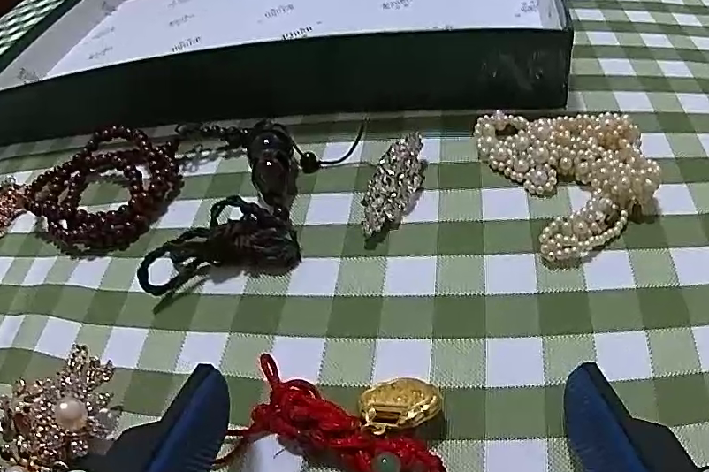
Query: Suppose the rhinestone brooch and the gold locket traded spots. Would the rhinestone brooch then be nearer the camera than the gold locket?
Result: yes
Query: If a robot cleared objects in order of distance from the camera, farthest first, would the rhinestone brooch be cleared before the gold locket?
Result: yes
